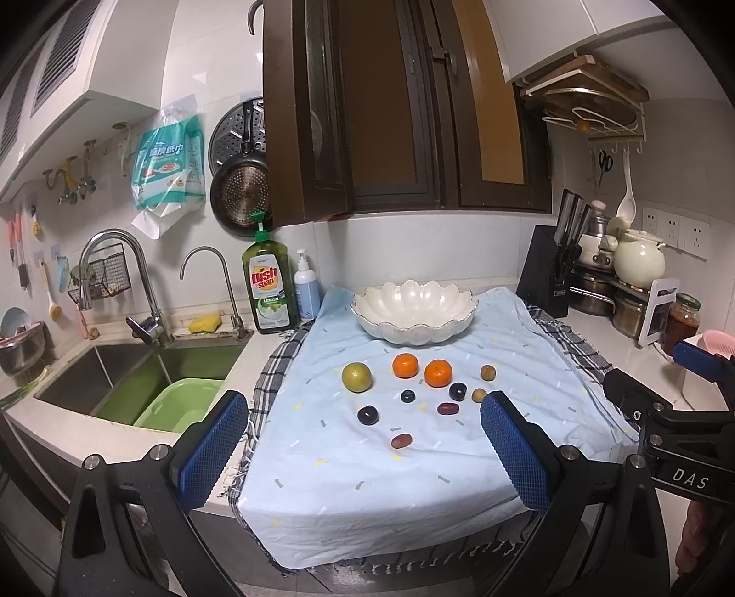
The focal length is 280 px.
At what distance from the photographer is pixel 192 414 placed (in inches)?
26.13

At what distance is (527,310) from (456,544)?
58.6 centimetres

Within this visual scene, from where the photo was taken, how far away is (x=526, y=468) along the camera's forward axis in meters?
0.069

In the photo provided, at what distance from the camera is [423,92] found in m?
0.674

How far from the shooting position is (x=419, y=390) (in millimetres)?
439

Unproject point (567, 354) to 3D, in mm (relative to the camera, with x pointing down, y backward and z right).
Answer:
(88, -469, 418)

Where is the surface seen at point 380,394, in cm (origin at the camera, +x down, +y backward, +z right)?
(13.2, -44.0, 2.5)

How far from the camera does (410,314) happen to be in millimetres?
705

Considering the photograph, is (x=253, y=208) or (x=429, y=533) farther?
(x=253, y=208)

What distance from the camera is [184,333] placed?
2.421 feet

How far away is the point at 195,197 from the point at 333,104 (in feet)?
1.409

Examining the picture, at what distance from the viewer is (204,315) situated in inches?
30.19

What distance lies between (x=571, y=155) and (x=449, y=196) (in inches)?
18.19

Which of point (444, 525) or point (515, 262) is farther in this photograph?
point (515, 262)

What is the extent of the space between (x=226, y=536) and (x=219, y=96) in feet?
3.171

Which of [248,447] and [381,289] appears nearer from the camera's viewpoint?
[248,447]

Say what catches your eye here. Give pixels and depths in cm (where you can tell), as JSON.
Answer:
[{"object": "light blue cloth", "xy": [391, 464], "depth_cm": 30.2}, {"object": "green basin", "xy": [179, 404], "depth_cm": 66.2}, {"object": "white scalloped bowl", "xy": [414, 317]}, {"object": "sink", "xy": [138, 381], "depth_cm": 58.1}, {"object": "green citrus", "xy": [356, 377], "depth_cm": 43.5}]

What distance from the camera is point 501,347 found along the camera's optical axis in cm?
52.4
